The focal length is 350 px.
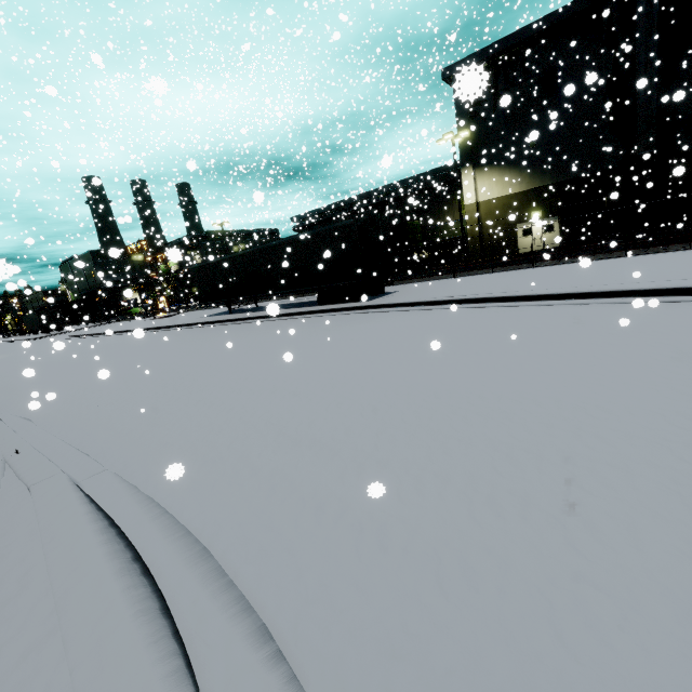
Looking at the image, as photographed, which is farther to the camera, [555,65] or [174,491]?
[555,65]

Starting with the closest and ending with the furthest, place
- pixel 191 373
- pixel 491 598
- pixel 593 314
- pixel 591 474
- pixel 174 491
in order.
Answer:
pixel 491 598, pixel 591 474, pixel 174 491, pixel 593 314, pixel 191 373

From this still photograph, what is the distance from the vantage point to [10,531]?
3.13 meters

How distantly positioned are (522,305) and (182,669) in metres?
10.3

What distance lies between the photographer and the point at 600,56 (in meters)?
23.4

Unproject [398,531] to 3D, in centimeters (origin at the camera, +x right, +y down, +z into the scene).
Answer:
(40, 141, 263)

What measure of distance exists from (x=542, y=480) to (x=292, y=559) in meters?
2.09

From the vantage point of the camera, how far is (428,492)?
9.77 feet

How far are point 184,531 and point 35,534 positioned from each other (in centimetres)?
133

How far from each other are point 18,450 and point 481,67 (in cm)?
707

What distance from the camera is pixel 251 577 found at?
96.7 inches

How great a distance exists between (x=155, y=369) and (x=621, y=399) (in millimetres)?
11491

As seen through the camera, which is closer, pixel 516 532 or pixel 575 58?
pixel 516 532

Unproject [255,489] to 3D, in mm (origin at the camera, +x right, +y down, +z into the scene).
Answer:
(-918, 1456, 3518)

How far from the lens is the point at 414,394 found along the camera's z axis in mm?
5129

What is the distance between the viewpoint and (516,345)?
6469 mm

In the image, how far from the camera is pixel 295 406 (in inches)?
219

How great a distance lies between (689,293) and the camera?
7395 mm

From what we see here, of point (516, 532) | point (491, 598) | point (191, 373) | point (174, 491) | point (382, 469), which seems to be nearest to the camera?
point (491, 598)

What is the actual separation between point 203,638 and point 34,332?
301ft

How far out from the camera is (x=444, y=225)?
34531mm

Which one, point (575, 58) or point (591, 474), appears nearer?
point (591, 474)

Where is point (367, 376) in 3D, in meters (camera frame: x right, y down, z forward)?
(0.38, 0.56, 6.30)
